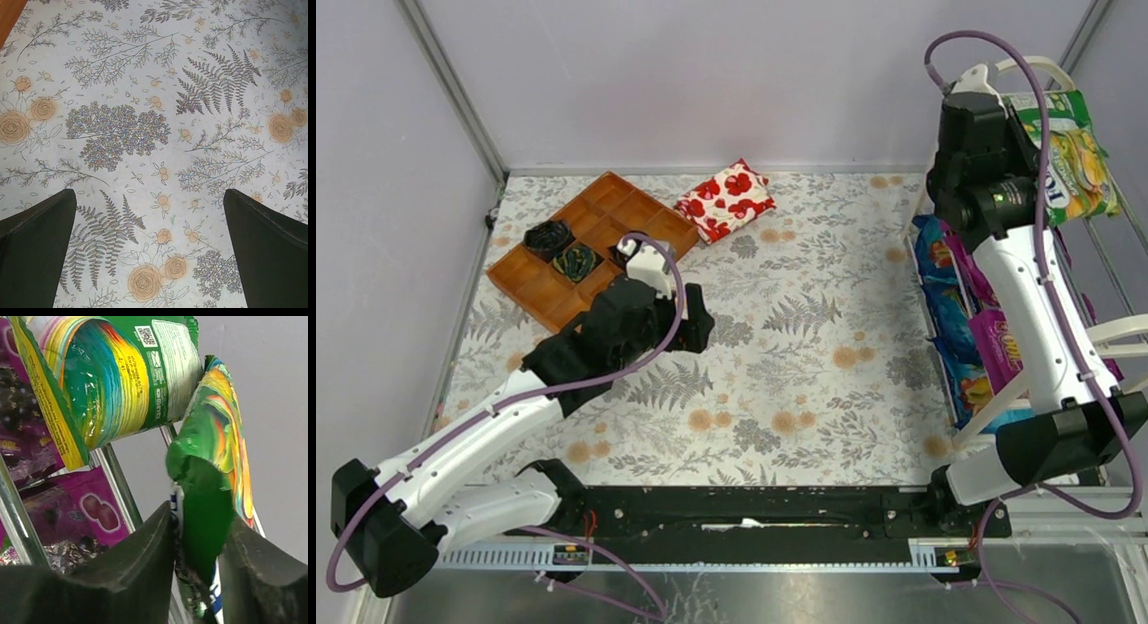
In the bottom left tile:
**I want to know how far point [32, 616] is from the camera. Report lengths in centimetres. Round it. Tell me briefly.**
The depth of point [32, 616] is 3 centimetres.

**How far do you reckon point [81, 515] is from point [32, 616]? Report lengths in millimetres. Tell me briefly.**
The actual distance between point [81, 515] and point [32, 616] is close to 249 millimetres.

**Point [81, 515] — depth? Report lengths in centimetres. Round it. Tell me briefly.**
The camera is separated from point [81, 515] by 28 centimetres.

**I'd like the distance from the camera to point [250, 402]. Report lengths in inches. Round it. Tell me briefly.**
Point [250, 402] appears at a camera distance of 15 inches.

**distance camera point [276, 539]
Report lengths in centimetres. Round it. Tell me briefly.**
The camera sees point [276, 539] at a depth of 39 centimetres.

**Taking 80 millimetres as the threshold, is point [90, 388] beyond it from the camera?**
yep

